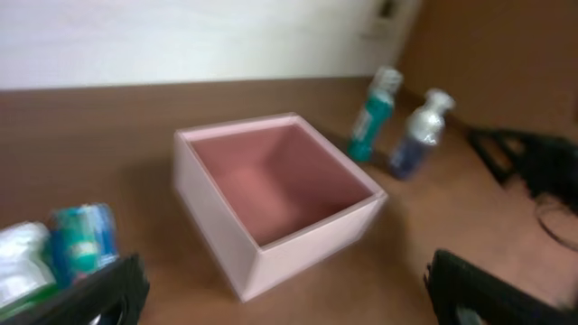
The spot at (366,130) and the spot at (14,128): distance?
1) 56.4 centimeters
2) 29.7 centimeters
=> 1
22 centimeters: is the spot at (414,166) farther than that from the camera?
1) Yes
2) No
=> 1
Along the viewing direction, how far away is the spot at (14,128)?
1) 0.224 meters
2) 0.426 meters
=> 2
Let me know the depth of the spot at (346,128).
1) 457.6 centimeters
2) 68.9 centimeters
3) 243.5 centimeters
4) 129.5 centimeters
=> 2
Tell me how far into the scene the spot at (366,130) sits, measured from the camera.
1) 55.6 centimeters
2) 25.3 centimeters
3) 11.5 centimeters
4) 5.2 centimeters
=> 1
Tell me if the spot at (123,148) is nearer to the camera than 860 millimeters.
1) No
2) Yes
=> 2
